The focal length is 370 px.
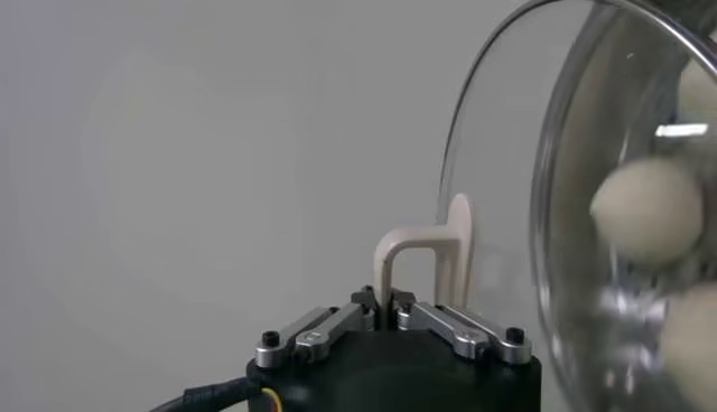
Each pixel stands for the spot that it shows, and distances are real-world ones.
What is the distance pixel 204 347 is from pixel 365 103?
463 millimetres

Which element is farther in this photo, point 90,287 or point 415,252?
point 90,287

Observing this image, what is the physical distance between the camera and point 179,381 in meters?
0.614

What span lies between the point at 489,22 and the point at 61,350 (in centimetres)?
86.3

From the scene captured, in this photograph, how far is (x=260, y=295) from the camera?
22.39 inches

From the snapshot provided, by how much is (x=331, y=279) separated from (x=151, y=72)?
40.8 cm

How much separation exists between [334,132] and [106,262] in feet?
1.438

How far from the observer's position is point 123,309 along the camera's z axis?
60.9 cm

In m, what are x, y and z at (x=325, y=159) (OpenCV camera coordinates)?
(-0.052, -0.071, 0.524)

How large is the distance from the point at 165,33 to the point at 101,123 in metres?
0.177

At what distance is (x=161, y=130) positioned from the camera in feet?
1.820

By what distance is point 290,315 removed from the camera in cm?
56.6

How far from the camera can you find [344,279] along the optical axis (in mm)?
545

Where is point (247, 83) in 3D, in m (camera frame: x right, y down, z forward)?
(-0.165, -0.181, 0.528)

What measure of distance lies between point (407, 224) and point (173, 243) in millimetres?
369

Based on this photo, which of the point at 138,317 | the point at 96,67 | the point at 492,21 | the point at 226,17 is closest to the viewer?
the point at 492,21

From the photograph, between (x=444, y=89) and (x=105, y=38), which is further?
(x=105, y=38)

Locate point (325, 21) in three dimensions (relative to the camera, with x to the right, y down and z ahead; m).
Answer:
(-0.049, -0.253, 0.495)

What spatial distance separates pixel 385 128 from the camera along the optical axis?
0.506 meters

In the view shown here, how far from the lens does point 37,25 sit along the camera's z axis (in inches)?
22.20

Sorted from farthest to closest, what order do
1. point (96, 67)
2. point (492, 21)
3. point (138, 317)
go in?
point (138, 317) → point (96, 67) → point (492, 21)

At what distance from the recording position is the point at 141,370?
0.619 metres

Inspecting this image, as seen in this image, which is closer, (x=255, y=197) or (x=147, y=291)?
(x=255, y=197)
